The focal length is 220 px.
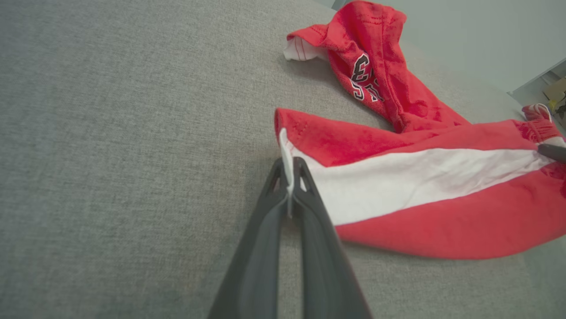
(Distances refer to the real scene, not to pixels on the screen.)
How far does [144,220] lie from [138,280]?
0.025 m

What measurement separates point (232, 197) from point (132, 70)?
10.0 cm

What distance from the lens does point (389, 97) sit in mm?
181

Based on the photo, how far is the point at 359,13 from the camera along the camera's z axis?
0.173 meters

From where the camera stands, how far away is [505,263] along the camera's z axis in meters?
0.176

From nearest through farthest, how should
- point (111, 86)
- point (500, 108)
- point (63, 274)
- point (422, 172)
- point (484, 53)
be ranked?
1. point (63, 274)
2. point (111, 86)
3. point (422, 172)
4. point (500, 108)
5. point (484, 53)

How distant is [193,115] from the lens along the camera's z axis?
0.131m

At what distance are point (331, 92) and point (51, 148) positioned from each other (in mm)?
185

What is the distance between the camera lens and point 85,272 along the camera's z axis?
84mm

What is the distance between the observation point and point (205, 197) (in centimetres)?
11.3

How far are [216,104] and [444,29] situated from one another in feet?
2.818

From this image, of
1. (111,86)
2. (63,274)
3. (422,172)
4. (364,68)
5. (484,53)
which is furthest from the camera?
(484,53)

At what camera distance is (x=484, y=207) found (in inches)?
6.47

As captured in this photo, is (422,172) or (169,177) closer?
(169,177)

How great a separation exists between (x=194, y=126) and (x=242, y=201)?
53 millimetres

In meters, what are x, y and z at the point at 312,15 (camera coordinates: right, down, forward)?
(0.035, -0.166, 0.259)

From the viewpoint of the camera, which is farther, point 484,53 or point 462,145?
point 484,53

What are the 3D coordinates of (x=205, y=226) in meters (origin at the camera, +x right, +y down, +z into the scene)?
(-0.039, 0.037, 0.107)

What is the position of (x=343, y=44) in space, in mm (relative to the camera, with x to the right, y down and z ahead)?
(46, -82, 163)

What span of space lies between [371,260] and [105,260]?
0.140 metres

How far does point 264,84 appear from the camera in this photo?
0.537 ft

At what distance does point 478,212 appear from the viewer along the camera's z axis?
16.0 cm
